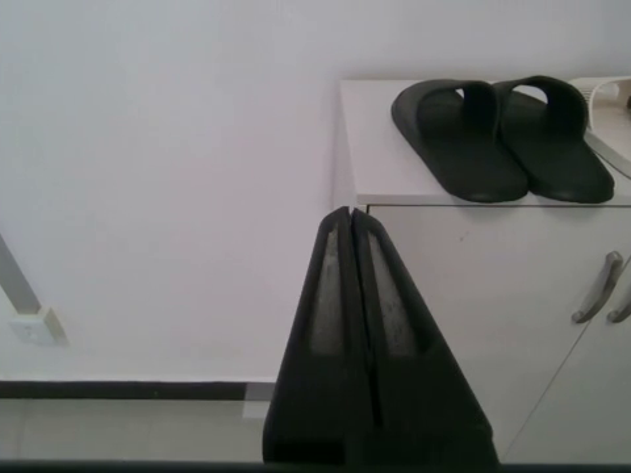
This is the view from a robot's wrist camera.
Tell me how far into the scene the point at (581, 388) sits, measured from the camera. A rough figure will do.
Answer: About 49 centimeters.
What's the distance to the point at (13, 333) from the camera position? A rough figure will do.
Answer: About 78 centimeters.
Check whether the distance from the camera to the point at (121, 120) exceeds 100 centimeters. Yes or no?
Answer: No.
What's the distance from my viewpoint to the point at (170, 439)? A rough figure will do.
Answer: About 86 centimeters.
